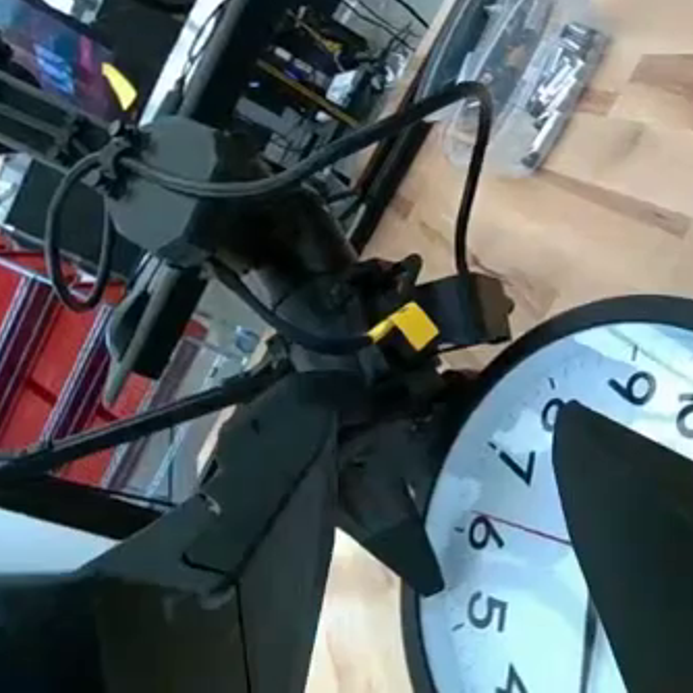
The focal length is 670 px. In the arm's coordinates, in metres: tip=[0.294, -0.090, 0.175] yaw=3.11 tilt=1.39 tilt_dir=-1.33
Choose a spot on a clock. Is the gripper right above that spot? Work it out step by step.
Clock: at (662, 359)
Spot straight below the gripper: right of the image
Offset right in the image ~ -0.023 m
Offset up in the image ~ 0.124 m
Image right, in the arm's axes = (cos(yaw), sin(yaw)) = (cos(3.11), sin(3.11)) = (-1.000, 0.032)
Image up, in the arm's axes = (-sin(yaw), cos(yaw)) = (-0.032, -1.000)
Move = offset right * image right + offset up * image up = -0.023 * (-1.000, 0.032) + 0.124 * (-0.032, -1.000) = (0.019, -0.125) m
New position = tip + move = (0.294, -0.090) + (0.019, -0.125) = (0.313, -0.215) m
Length of the move = sqrt(0.019**2 + (-0.125)**2) = 0.126 m
Lined up (within 0.02 m)? 0.126 >= 0.02, so no
